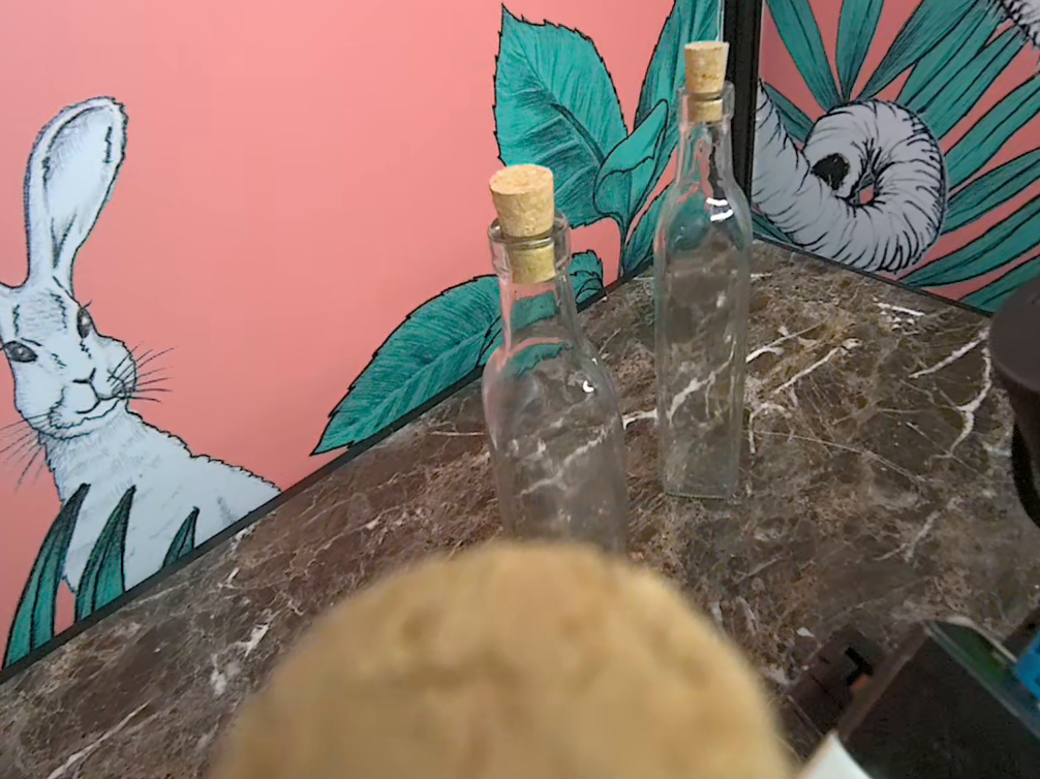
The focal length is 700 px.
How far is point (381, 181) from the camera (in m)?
0.535
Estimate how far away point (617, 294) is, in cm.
69.7
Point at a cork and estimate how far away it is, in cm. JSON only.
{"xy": [523, 187], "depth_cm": 23.8}
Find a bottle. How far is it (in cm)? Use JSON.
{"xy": [550, 390], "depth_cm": 26.7}
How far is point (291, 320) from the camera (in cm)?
51.8
